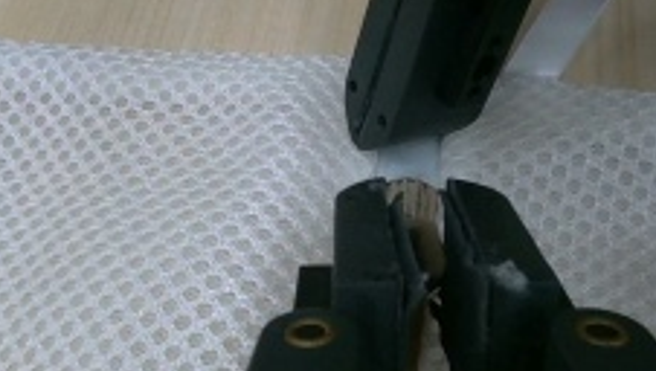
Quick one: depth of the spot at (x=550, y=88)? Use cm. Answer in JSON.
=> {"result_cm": 12.6}
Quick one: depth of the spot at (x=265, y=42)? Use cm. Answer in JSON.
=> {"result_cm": 14.8}
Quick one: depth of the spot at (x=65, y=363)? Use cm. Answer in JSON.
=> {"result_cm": 11.6}
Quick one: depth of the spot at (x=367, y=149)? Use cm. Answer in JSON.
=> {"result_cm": 12.3}
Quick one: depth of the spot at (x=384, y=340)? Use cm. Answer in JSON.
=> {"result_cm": 7.2}
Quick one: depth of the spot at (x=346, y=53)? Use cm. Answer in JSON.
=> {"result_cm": 14.6}
